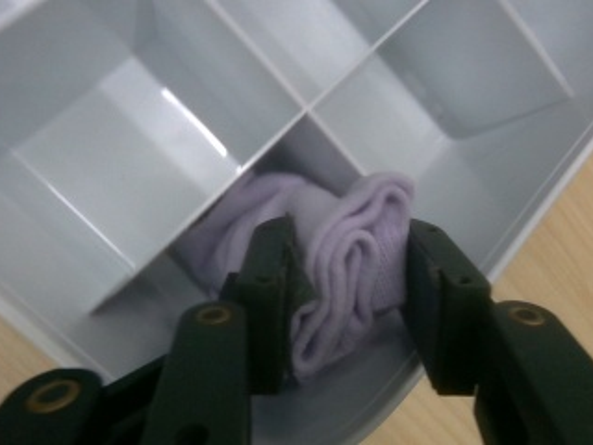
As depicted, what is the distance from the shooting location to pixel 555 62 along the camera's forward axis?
7.01 inches

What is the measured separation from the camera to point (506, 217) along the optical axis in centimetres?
11.3

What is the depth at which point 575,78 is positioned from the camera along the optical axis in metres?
0.150

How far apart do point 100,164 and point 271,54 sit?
0.260ft

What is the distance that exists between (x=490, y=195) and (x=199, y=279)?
0.105m

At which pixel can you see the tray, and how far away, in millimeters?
(102, 156), 148 millimeters

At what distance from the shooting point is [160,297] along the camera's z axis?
0.492 ft

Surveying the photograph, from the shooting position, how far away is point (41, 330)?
0.238ft

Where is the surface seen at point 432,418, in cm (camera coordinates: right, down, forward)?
(6.3, 9.0, 18.4)

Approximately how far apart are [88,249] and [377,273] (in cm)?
10.4

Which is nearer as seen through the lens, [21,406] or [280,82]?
[21,406]

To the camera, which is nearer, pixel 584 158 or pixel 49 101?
pixel 584 158

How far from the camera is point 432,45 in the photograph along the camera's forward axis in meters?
0.162

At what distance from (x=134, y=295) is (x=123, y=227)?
0.025 m

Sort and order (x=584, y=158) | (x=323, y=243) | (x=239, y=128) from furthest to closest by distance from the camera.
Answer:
1. (x=239, y=128)
2. (x=584, y=158)
3. (x=323, y=243)

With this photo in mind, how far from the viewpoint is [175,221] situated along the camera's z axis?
0.502 feet

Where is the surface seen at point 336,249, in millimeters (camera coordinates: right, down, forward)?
(9, 6, 87)

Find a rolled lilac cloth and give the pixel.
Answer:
(351, 269)

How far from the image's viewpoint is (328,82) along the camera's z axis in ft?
0.564
